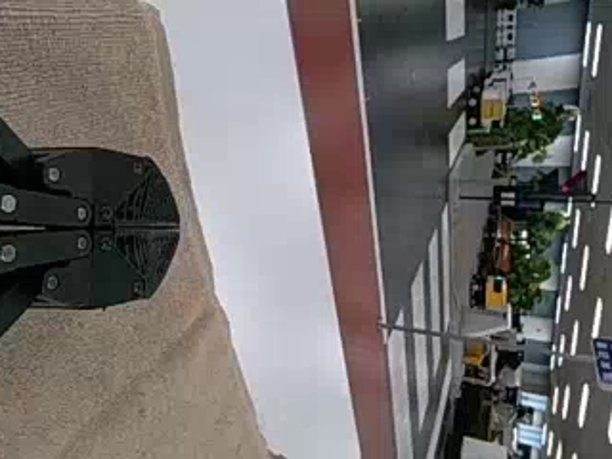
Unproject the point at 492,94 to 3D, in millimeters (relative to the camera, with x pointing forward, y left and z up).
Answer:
(7847, -3601, 2606)

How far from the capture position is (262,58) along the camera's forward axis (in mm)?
373

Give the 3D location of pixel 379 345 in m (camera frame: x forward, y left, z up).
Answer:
(3.558, -0.637, -0.998)

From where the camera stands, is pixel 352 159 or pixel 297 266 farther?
pixel 352 159

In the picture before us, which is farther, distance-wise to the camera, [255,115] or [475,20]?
[475,20]

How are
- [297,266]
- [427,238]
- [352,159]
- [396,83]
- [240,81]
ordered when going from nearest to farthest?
[240,81], [297,266], [352,159], [396,83], [427,238]

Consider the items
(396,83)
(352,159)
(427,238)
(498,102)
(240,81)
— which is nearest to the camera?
(240,81)

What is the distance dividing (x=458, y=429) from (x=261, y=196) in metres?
9.246

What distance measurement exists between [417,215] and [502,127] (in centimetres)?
473.5

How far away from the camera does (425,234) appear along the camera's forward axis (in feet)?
16.717

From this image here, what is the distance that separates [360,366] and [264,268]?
2.948m

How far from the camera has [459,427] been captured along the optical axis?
8163mm

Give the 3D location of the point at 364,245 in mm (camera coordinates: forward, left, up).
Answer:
(3061, -433, -120)

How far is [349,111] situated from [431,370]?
452.6 centimetres

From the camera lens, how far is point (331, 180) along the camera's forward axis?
2481 mm

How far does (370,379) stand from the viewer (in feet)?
10.976

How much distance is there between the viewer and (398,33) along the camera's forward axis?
363.2 cm

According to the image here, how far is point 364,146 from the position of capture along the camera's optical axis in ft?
9.709

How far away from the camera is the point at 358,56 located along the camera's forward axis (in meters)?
2.801

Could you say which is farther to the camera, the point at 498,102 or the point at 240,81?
the point at 498,102

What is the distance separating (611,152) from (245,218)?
9910 mm

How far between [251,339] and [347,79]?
2507 mm

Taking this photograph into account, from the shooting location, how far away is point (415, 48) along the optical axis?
4239 millimetres
